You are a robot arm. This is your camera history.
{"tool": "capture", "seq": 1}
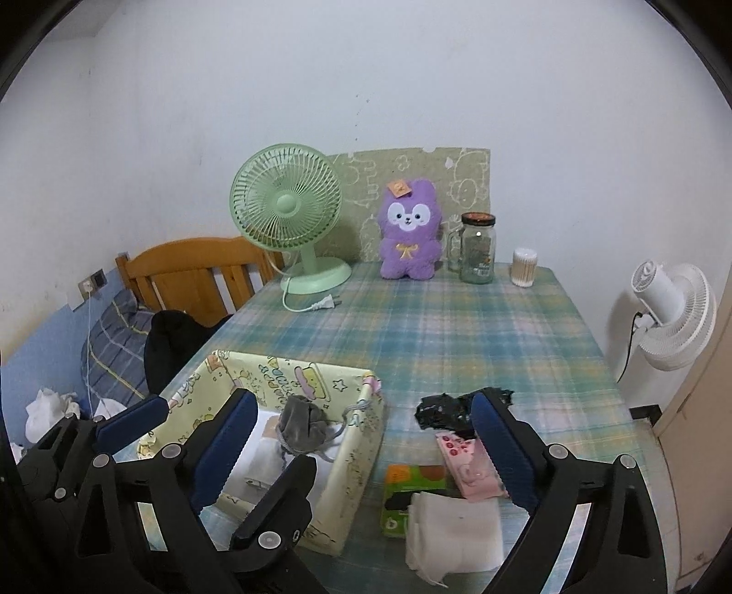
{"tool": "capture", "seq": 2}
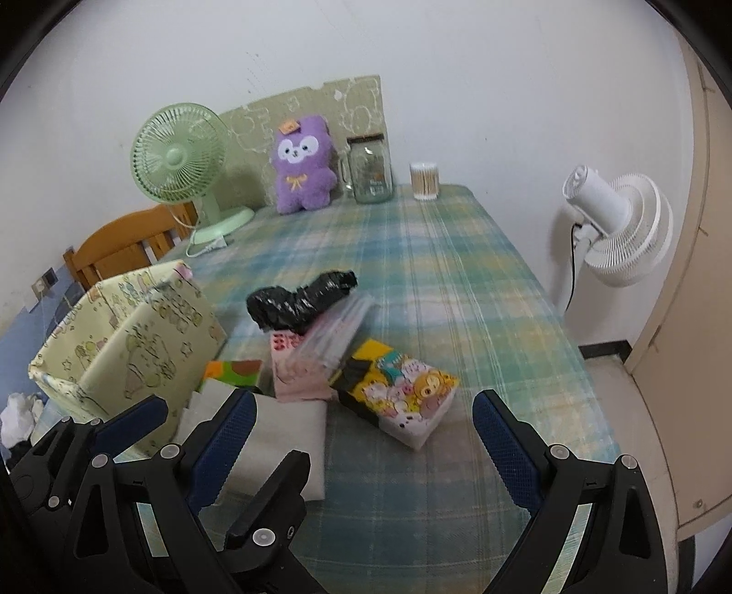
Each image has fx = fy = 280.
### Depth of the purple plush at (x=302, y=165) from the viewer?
About 19.9 inches

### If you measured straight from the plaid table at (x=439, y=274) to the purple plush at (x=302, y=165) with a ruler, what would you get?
About 15.3 inches

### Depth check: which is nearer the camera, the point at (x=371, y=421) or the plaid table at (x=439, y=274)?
The point at (x=371, y=421)

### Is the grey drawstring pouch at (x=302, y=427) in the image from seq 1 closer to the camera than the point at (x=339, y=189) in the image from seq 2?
Yes

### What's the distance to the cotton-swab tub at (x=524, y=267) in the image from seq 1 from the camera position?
About 20.1 inches

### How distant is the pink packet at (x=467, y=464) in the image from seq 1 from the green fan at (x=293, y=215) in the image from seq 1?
About 18.5 inches

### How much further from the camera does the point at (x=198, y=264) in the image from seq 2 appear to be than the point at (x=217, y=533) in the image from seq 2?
About 13.0 inches

